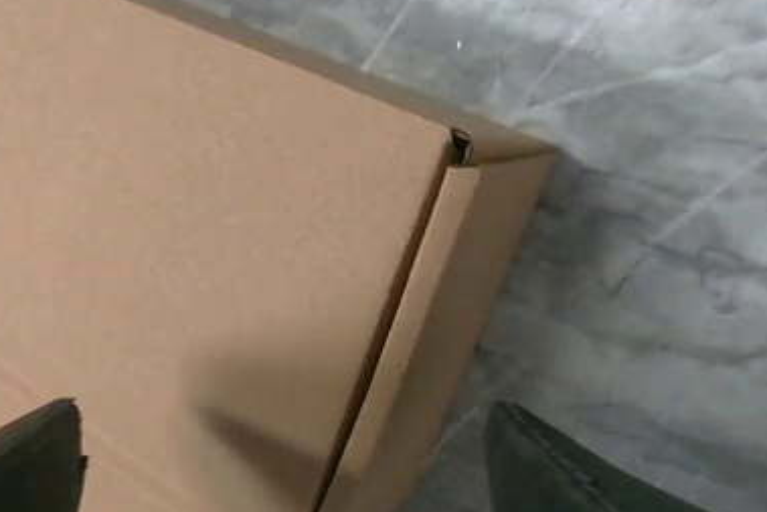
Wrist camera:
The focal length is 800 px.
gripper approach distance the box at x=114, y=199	4cm.
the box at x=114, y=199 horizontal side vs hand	Left.
